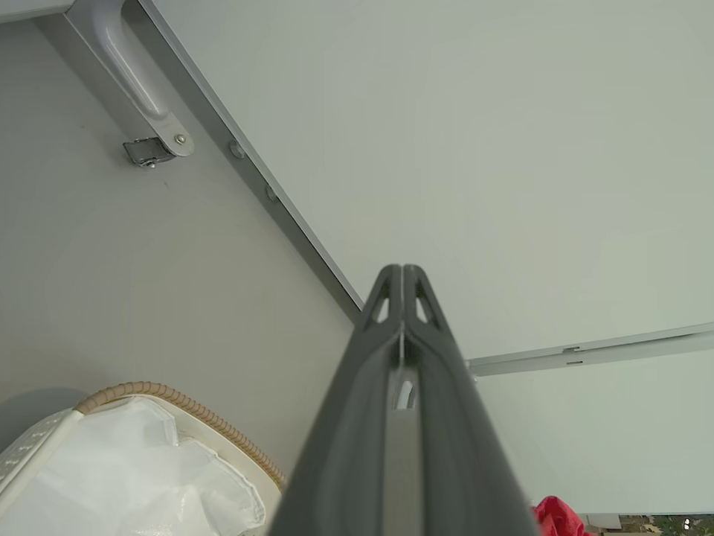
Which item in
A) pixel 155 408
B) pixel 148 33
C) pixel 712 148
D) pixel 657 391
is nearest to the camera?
pixel 155 408

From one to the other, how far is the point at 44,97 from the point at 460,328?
799mm

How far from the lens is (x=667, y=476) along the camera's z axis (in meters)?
1.022

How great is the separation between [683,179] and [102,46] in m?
0.796

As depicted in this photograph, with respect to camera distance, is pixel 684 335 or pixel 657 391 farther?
pixel 657 391

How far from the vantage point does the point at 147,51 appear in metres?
0.594

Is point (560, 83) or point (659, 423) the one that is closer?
point (560, 83)

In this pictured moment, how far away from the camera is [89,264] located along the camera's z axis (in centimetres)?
46.4

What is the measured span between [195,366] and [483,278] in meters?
0.524

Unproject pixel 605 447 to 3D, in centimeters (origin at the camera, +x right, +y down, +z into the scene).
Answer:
(73.0, 53.1, 99.6)

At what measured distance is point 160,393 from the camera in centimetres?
35.1

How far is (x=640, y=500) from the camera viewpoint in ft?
3.815

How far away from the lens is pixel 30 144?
0.433 metres

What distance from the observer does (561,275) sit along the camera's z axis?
0.649m

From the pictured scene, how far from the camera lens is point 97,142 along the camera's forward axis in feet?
1.638

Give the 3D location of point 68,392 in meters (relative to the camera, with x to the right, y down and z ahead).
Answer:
(-0.314, 0.136, 0.416)

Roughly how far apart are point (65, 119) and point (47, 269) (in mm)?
197

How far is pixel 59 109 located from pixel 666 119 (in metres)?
0.789

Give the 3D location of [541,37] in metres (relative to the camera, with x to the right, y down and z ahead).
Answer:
(0.230, -0.288, 0.416)

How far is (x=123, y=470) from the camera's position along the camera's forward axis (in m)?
0.391

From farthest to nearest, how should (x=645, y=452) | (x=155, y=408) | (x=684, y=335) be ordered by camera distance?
(x=645, y=452), (x=684, y=335), (x=155, y=408)

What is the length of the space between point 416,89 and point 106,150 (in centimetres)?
43.4
